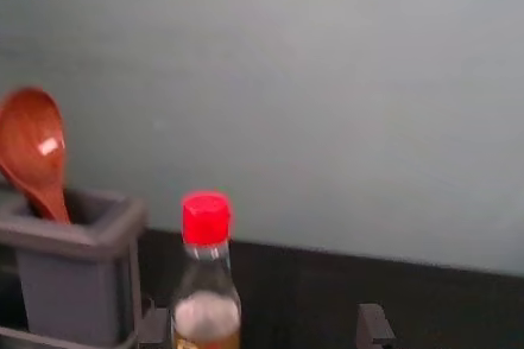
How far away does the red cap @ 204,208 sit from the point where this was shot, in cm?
28.5 cm.
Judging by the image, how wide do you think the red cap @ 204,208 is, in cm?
2.9 cm.
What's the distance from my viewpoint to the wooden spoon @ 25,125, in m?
0.304 m.
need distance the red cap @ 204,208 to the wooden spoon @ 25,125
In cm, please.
13.0 cm.
